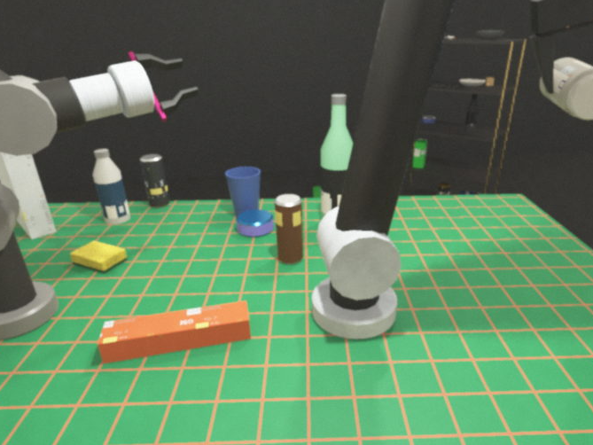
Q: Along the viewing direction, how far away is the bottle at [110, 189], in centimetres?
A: 99.3cm
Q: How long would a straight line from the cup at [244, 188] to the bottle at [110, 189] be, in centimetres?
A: 31.4cm
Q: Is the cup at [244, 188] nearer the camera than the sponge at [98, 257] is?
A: Nope
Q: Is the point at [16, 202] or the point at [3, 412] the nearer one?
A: The point at [3, 412]
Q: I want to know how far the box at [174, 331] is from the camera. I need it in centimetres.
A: 60.8cm
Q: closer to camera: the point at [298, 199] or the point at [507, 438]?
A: The point at [507, 438]
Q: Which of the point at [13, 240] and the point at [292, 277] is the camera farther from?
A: The point at [292, 277]
